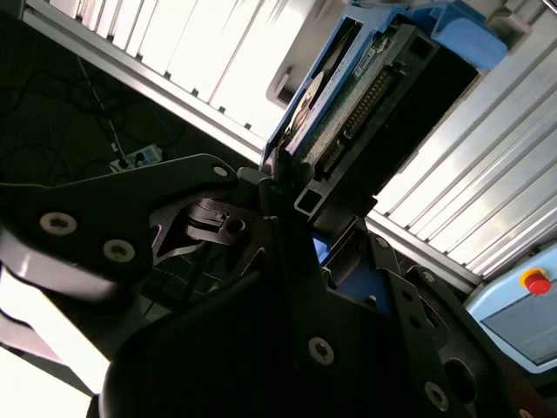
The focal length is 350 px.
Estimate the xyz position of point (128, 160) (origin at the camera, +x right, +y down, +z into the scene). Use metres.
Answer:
(-0.622, -0.194, 1.430)

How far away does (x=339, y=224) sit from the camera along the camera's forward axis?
134mm

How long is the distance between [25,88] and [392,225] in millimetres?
1485

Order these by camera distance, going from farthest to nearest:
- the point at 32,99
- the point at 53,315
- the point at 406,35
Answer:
the point at 32,99, the point at 406,35, the point at 53,315

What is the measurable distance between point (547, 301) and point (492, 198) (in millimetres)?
194

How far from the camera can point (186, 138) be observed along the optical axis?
1378 millimetres

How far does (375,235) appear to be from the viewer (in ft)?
0.428

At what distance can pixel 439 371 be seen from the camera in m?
0.077

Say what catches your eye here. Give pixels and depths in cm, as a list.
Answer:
- disk (348,105): 12.5 cm

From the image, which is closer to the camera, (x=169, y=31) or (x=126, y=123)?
(x=169, y=31)

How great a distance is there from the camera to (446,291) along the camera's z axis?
119 millimetres

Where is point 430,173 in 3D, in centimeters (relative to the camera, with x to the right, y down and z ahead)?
(21.1, -4.6, 47.2)

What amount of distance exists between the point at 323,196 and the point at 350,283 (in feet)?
0.108

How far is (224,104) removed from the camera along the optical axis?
1.476ft

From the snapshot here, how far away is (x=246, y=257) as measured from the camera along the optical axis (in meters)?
0.101

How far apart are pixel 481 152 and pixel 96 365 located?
0.502 m

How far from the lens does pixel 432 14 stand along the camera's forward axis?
10.5cm
